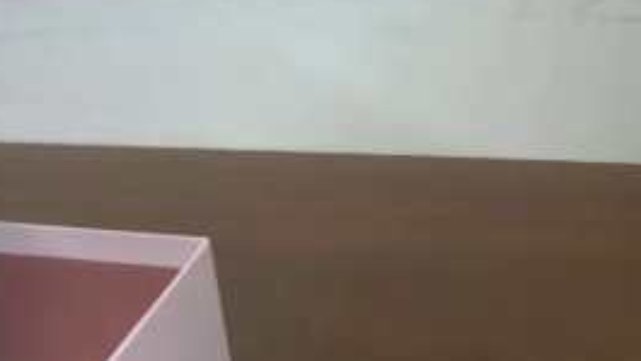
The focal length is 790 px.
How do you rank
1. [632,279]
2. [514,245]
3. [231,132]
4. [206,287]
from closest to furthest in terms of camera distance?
[206,287] → [632,279] → [514,245] → [231,132]

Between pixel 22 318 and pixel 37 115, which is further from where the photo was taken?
pixel 37 115

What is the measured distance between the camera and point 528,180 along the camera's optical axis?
0.579m

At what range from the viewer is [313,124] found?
2.116ft

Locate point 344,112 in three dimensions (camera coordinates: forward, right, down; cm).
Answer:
(63.5, 2.2, -5.3)

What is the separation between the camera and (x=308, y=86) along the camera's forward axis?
0.631m

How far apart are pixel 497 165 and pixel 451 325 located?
222 mm

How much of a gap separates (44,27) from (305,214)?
26.1 centimetres

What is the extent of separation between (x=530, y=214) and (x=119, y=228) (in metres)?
0.274

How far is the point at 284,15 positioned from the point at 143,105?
0.141m

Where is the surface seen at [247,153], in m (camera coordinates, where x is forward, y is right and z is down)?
(0.659, -0.054, -0.020)

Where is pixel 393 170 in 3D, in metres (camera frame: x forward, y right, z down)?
(0.608, 0.057, -0.007)

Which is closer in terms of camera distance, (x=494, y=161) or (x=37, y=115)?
(x=494, y=161)

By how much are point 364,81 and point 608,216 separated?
0.709 feet

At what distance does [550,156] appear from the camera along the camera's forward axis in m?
0.611

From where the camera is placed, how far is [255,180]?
60.8 centimetres

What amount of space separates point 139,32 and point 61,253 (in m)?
0.329

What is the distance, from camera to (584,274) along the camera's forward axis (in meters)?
0.453

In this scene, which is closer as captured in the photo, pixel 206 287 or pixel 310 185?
pixel 206 287

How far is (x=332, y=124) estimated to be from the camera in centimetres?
64.1

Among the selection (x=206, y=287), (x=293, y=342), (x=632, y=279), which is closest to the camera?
(x=206, y=287)

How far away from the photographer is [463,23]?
0.582 metres

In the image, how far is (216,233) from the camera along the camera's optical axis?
0.534m
